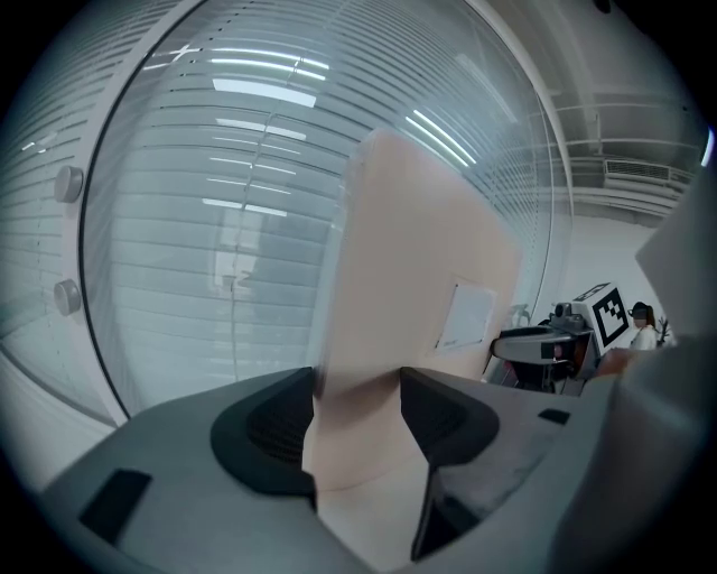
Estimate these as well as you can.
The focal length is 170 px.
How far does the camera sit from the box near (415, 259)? ~86 millimeters
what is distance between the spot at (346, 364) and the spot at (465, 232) ~109 millimeters
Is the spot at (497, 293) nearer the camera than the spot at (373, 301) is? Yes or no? no
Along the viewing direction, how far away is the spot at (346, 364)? ~83 millimeters
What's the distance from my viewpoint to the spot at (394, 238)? ~79 millimeters
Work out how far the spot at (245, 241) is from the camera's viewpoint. ~131 millimeters
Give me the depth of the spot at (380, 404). ~95 millimeters
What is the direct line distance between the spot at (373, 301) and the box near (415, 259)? ~31 millimeters
